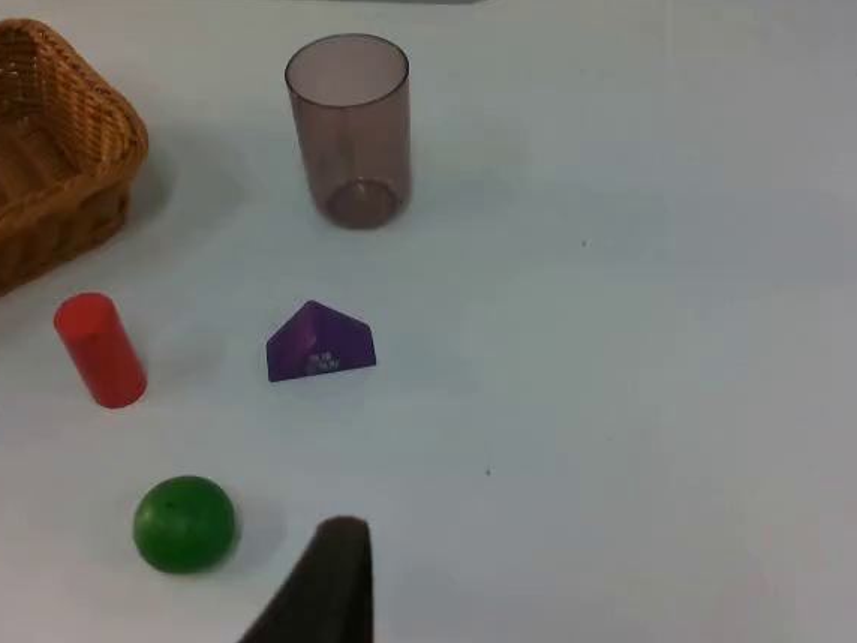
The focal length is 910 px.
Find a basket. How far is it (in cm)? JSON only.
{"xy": [41, 144], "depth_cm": 61.4}
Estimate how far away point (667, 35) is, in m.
0.68
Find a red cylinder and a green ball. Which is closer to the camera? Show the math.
Red cylinder: at (87, 322), depth ≈ 44.1 cm
Green ball: at (183, 526), depth ≈ 39.5 cm
Depths: 39.5 < 44.1
Closer: green ball
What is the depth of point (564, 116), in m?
0.62
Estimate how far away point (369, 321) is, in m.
0.51
